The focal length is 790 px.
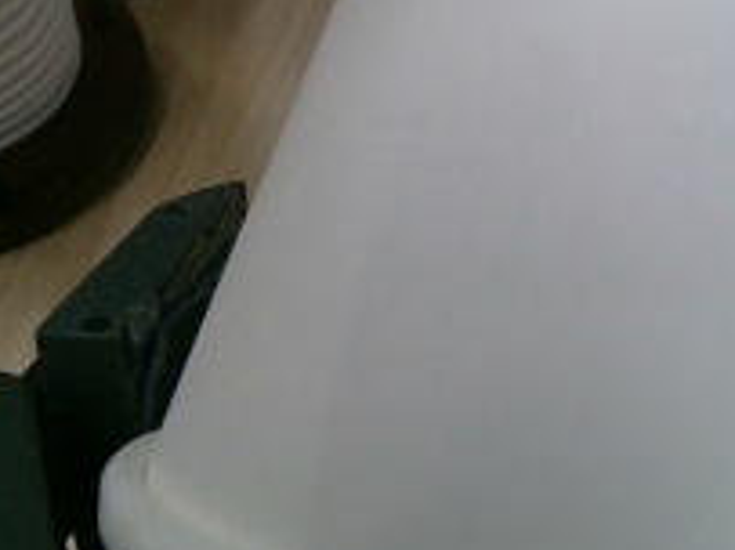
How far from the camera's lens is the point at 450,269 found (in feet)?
0.21

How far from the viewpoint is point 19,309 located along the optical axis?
201 millimetres

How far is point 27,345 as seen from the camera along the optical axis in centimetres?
19.6

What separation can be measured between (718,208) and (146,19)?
0.23 meters

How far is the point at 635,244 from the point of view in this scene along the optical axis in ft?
0.19

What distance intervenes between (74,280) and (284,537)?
15.4 centimetres

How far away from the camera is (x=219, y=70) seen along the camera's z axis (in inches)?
9.56

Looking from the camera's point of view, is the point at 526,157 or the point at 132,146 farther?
the point at 132,146

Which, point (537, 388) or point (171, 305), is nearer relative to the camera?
point (537, 388)

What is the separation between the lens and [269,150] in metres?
0.23

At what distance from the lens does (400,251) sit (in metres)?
0.07

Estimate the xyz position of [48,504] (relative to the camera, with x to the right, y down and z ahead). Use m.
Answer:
(-0.025, 0.018, 0.066)

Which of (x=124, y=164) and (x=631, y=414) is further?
(x=124, y=164)

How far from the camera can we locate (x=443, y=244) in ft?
0.21

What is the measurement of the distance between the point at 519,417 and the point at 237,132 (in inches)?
7.32

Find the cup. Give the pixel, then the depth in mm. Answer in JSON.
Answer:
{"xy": [649, 208], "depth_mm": 58}

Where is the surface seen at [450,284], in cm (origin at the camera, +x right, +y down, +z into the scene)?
(0.7, 0.1, 6.4)
